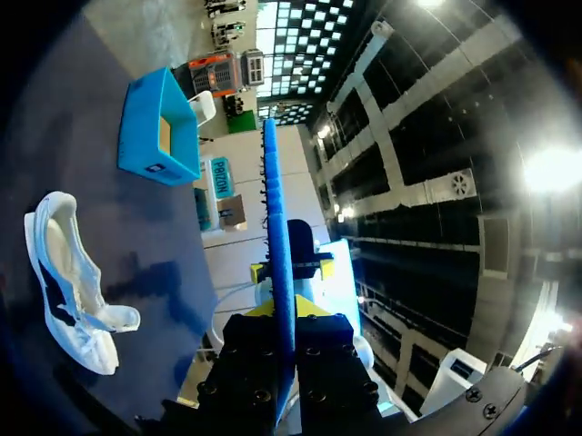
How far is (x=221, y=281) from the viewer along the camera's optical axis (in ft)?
7.171

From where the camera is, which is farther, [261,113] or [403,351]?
[261,113]

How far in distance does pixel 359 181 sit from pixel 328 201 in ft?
5.932

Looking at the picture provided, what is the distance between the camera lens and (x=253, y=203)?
242.3cm

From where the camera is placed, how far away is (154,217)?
0.517 meters

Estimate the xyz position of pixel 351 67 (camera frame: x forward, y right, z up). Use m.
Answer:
(4.479, 2.014, 5.019)

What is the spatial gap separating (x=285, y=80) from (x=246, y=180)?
5.711 m

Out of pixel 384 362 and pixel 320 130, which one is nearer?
pixel 384 362

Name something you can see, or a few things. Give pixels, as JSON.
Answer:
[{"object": "insole", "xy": [277, 263]}]

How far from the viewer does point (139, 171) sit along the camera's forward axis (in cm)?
41.3

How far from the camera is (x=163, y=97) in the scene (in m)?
0.465

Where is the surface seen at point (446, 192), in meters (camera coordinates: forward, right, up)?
(3.021, 3.334, 0.644)

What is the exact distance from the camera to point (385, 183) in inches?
189.17

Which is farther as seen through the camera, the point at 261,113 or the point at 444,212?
the point at 261,113

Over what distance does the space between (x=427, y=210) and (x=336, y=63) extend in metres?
5.753

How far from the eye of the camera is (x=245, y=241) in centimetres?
230.8

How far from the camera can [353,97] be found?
5025mm

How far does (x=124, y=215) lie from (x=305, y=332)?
51.5cm
